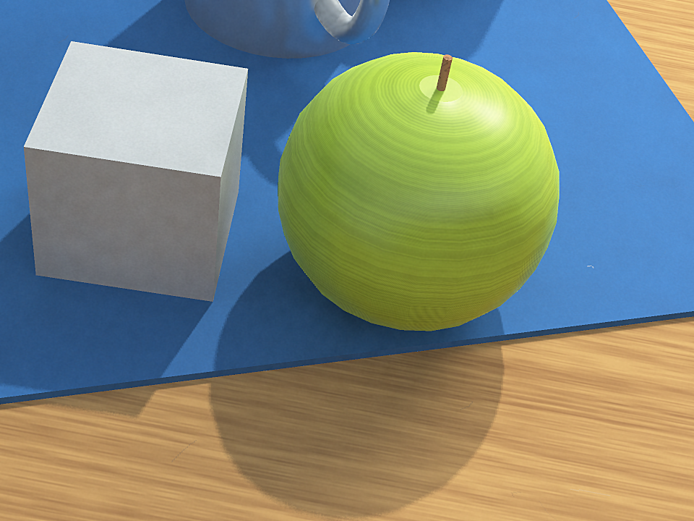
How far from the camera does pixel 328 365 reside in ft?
1.121

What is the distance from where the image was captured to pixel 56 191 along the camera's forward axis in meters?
0.323

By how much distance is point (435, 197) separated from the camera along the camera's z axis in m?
0.299

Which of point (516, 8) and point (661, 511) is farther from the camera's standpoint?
point (516, 8)

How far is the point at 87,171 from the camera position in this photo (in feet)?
1.040

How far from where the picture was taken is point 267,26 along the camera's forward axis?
43.1 centimetres

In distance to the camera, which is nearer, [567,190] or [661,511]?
[661,511]

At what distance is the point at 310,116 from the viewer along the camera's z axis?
0.321m

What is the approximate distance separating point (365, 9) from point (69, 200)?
12.9 centimetres

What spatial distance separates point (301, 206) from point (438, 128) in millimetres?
44

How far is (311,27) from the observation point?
1.423 ft

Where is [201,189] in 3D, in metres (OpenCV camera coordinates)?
(-0.040, -0.019, 0.318)

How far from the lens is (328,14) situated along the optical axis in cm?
42.2

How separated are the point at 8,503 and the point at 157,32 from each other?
0.688ft

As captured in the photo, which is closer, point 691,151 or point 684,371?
point 684,371

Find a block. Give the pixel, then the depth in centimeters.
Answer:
(136, 170), 31.5 centimeters

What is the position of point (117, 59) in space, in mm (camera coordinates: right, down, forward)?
(-69, -60, 345)

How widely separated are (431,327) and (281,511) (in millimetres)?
67
